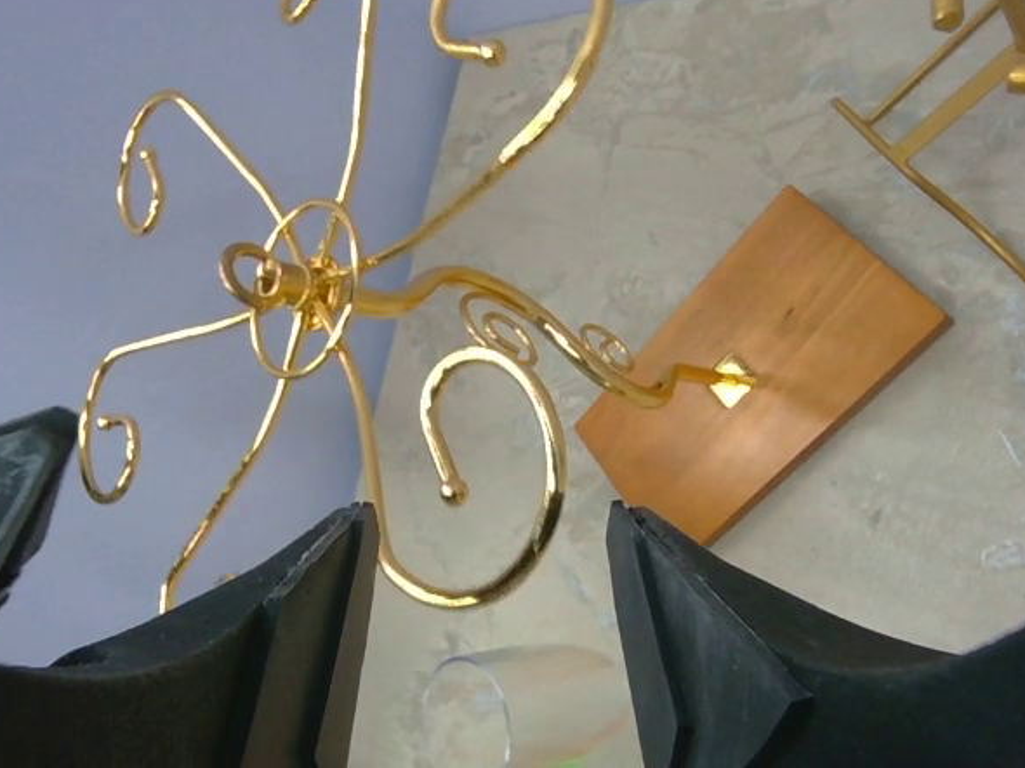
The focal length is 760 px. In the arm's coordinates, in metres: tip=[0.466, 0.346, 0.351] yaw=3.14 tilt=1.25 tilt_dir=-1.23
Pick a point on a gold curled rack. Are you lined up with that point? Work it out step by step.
Gold curled rack: at (308, 285)
Going straight down, the gripper lands at: (979, 599)
Offset right in the picture ≈ -0.088 m
Offset up in the picture ≈ 0.090 m
Picture right, in the arm's axes = (cos(yaw), sin(yaw)) = (cos(3.14), sin(3.14)) = (-1.000, 0.002)
Picture up, in the arm's axes = (-sin(yaw), cos(yaw)) = (-0.002, -1.000)
Move = offset right × picture right + offset up × picture up = -0.088 × (-1.000, 0.002) + 0.090 × (-0.002, -1.000) = (0.088, -0.090) m
Target = tip + move = (0.466, 0.346) + (0.088, -0.090) = (0.554, 0.256) m
Length of the move = √(0.088² + (-0.090)²) = 0.126 m
Lined up (within 0.02 m)? 0.126 ≥ 0.02, so no
